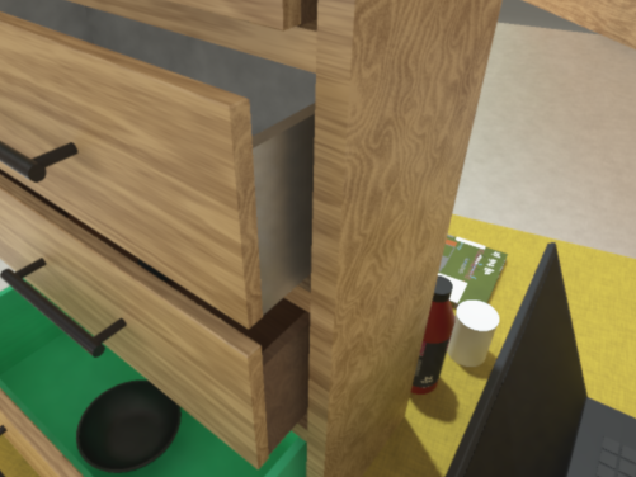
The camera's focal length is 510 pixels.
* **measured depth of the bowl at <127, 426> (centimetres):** 57
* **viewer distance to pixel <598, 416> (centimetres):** 61
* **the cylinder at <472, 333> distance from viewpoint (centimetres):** 64
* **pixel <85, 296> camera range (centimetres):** 43
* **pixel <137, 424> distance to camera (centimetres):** 57
